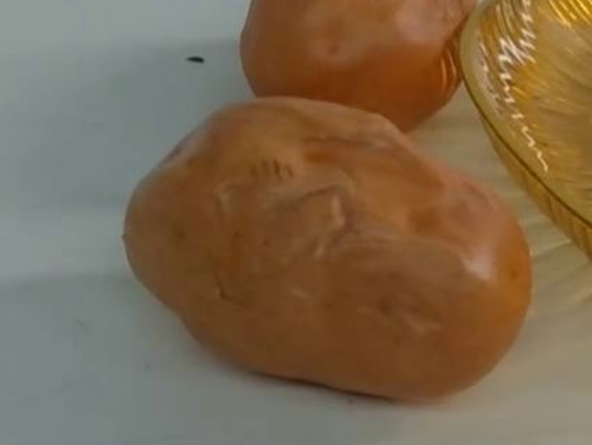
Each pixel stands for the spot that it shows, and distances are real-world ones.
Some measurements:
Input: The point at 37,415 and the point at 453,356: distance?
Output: Roughly 98 mm.
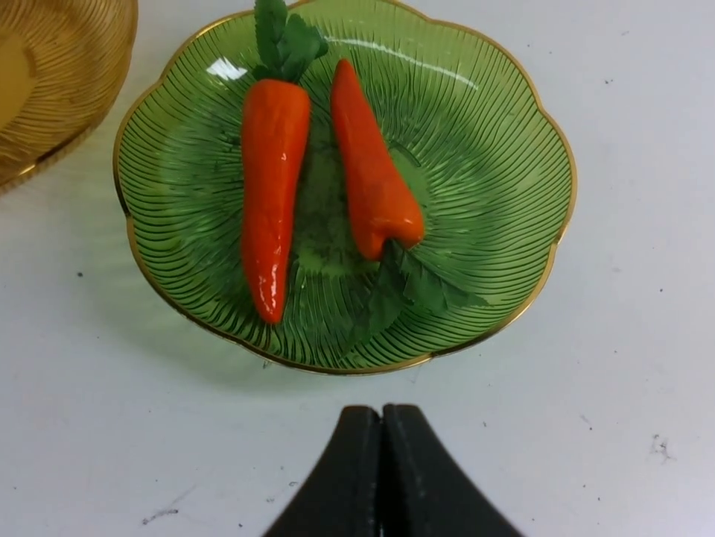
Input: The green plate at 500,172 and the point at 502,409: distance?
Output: Roughly 145 mm.
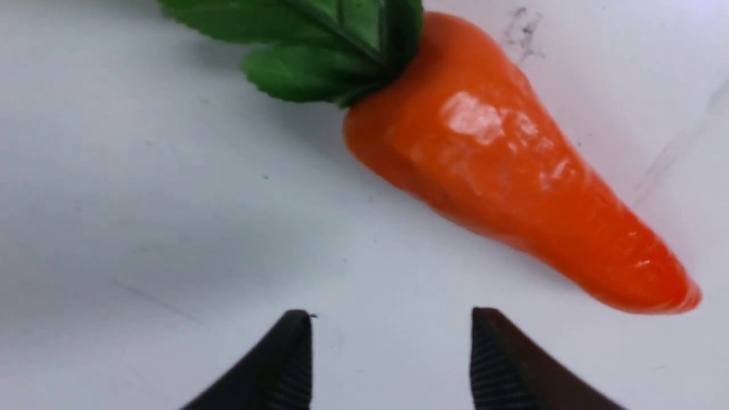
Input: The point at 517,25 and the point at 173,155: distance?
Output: Roughly 101 mm.
